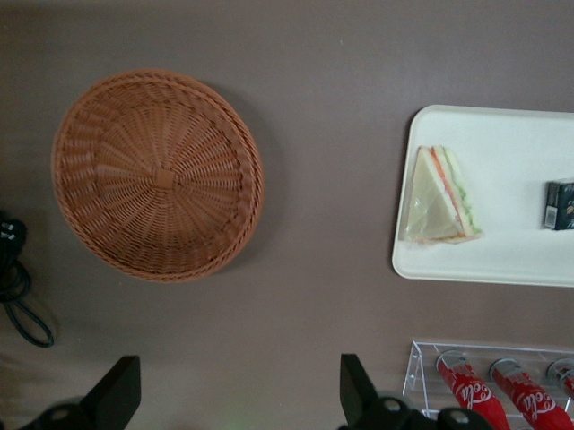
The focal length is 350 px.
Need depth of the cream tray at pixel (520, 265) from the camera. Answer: Roughly 56.0 cm
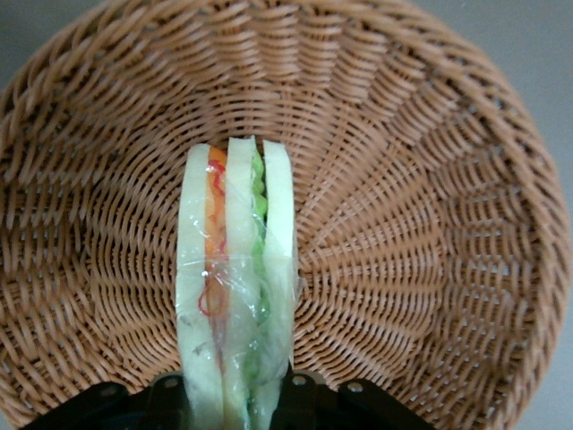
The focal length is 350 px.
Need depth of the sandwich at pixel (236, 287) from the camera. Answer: Roughly 12.8 cm
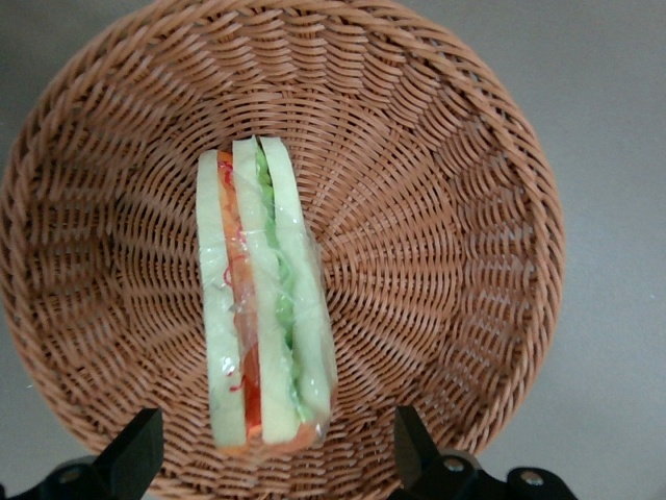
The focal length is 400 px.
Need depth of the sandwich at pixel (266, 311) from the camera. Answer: Roughly 15.9 cm
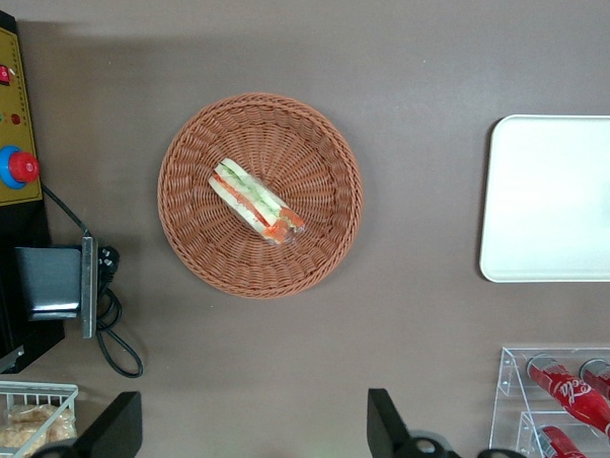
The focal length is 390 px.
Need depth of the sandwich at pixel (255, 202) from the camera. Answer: Roughly 51.0 cm
